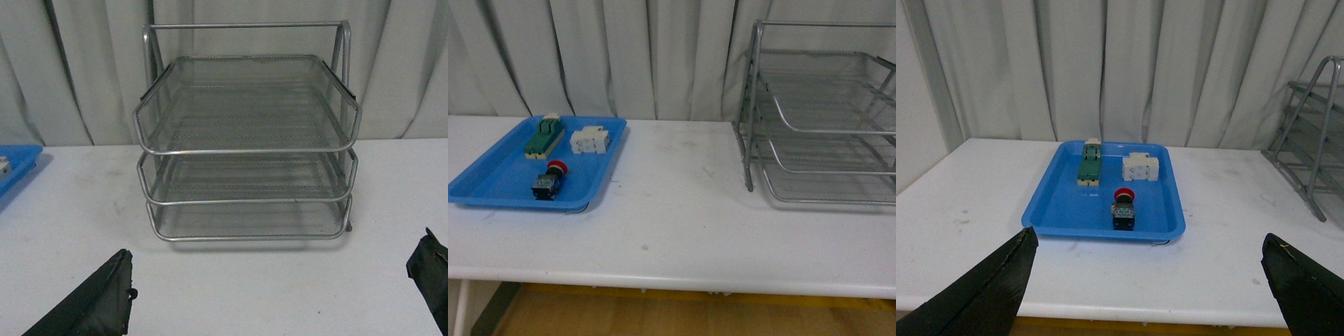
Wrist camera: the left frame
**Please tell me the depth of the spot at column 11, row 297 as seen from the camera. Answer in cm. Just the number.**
42.6

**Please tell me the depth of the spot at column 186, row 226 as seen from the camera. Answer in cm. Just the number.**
52.3

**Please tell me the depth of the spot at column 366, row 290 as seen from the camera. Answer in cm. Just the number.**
40.8

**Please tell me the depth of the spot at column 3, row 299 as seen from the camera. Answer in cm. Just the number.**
42.2

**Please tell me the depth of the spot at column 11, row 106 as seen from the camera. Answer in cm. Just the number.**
69.4

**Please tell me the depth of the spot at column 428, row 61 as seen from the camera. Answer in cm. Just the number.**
64.0

